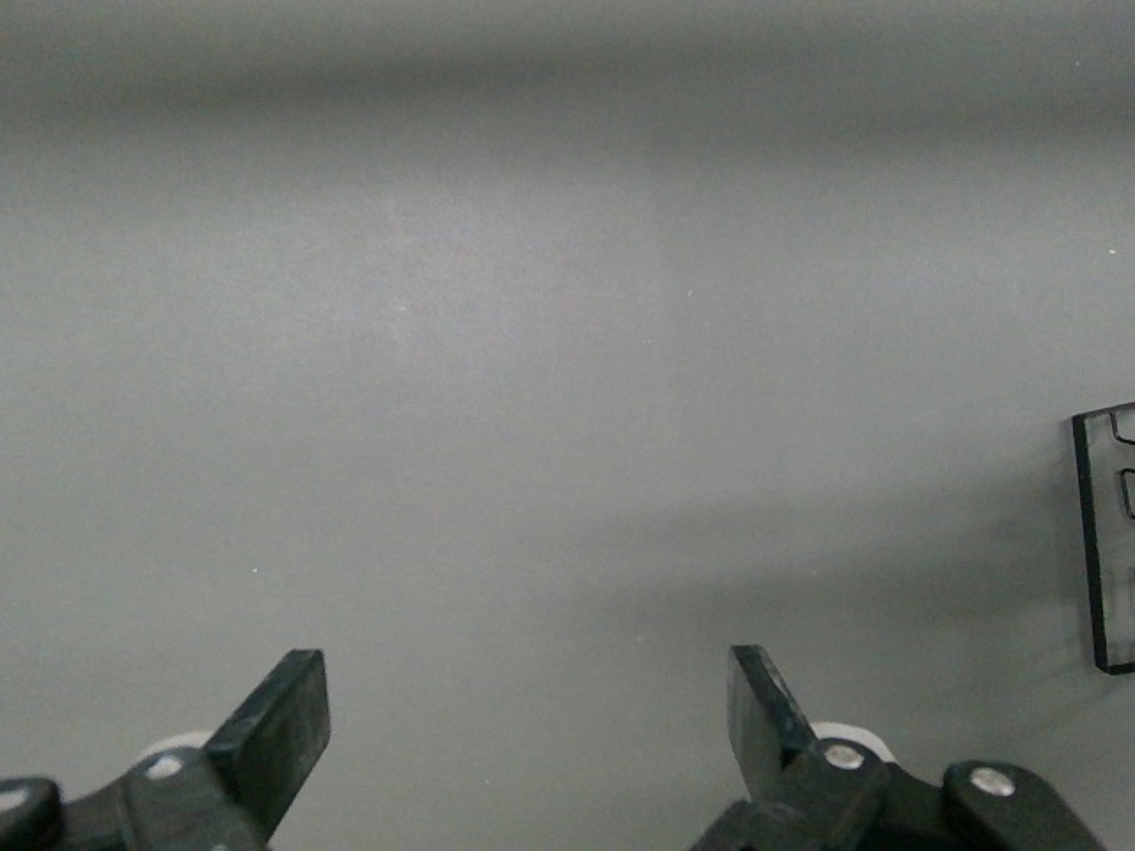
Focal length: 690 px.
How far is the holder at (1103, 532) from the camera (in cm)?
59.5
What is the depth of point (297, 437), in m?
0.562
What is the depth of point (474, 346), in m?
0.557
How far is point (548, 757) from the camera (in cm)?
59.1
